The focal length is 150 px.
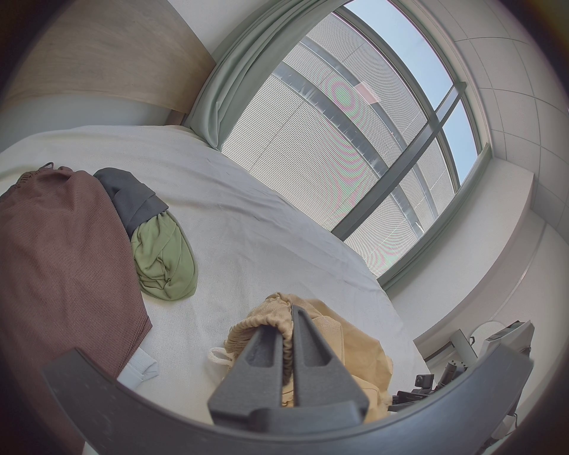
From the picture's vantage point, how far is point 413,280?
4.852 feet

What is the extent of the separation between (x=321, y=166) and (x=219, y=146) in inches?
31.31

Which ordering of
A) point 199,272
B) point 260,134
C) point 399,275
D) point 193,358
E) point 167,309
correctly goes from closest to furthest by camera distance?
point 193,358
point 167,309
point 199,272
point 260,134
point 399,275

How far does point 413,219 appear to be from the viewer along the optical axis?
1448 mm

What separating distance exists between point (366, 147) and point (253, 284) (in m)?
1.405

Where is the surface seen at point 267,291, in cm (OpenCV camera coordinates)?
(-3.6, 13.5, 31.5)

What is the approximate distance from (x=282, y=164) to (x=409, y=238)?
5.716 ft

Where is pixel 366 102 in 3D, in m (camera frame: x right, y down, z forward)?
(0.669, -1.023, 0.942)

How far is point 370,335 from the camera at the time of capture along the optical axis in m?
0.425

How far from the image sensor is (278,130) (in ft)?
3.286

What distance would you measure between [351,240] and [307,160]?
888 millimetres

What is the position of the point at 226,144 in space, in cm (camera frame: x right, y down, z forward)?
(-41.4, -60.7, 98.8)

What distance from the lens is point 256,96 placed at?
847 mm

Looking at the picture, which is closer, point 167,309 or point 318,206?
point 167,309

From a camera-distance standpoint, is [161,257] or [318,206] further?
[318,206]

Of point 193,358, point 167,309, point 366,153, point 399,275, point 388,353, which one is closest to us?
point 193,358

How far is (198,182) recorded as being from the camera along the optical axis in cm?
44.0

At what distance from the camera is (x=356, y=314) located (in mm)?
482

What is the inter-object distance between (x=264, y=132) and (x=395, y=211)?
1.443 m

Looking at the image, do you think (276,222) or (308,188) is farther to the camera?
(308,188)

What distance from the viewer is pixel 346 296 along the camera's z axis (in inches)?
21.38

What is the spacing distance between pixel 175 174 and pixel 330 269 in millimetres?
683

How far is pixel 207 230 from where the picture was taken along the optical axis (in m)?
0.327
